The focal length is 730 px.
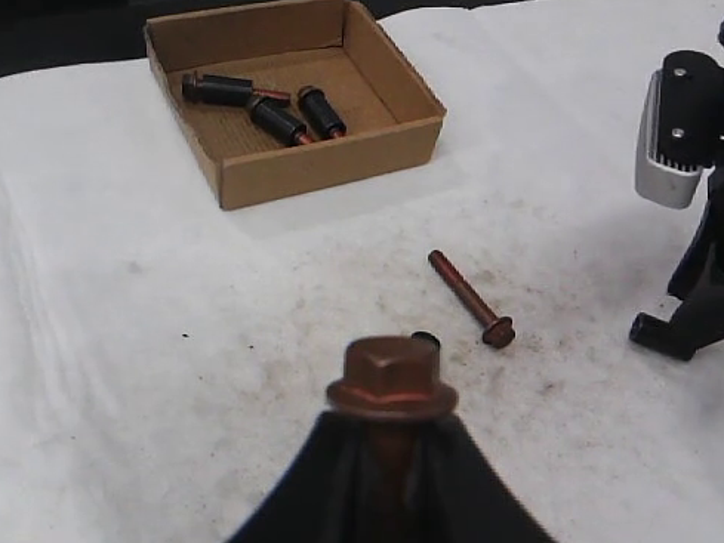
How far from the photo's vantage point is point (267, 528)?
0.267 feet

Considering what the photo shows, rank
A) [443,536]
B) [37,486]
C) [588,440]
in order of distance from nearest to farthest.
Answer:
[443,536], [37,486], [588,440]

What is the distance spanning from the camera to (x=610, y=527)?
352 millimetres

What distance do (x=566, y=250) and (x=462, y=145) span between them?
11.2 centimetres

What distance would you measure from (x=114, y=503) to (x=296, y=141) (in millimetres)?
255

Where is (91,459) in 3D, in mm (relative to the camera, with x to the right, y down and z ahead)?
(-122, 85, 336)

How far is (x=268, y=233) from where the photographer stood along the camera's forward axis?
17.42 inches

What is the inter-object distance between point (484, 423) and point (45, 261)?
0.252m

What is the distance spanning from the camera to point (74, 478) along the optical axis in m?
0.329

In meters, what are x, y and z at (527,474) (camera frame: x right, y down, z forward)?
(0.082, 0.100, 0.364)

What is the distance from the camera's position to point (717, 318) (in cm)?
36.9

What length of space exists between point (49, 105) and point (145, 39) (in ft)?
0.253

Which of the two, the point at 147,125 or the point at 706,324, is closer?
the point at 706,324

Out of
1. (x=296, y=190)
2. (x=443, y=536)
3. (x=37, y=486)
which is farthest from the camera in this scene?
(x=296, y=190)

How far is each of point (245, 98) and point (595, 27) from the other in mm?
352

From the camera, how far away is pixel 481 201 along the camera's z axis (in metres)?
0.491

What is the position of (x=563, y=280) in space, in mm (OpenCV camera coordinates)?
(125, 6, 454)

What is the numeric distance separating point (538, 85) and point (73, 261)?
38.2 cm

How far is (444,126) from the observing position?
53.8 centimetres

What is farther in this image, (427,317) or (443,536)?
(427,317)

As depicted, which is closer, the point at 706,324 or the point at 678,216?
the point at 706,324

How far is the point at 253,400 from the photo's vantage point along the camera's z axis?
368mm

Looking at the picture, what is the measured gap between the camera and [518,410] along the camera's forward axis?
0.386m
